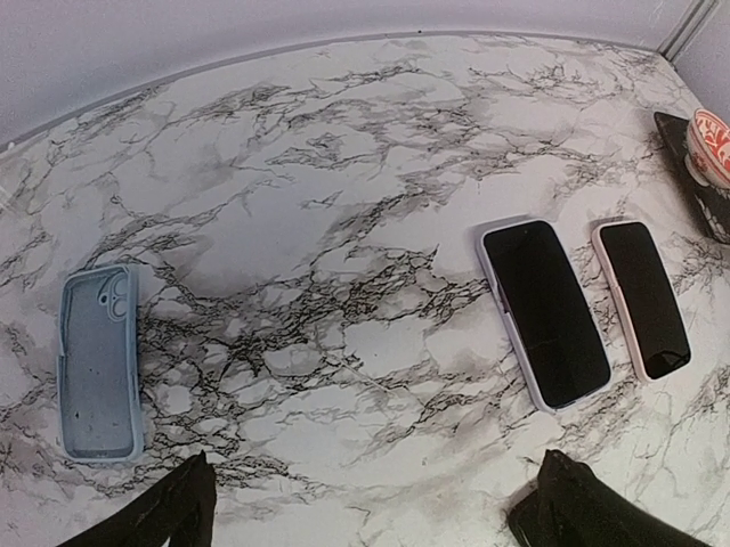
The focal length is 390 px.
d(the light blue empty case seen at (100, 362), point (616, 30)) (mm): 824
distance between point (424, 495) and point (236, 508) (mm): 129
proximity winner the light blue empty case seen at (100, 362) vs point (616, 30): light blue empty case seen at (100, 362)
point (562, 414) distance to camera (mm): 258
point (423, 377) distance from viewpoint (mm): 263
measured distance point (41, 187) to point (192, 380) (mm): 281
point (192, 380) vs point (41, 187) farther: point (41, 187)
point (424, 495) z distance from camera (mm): 233
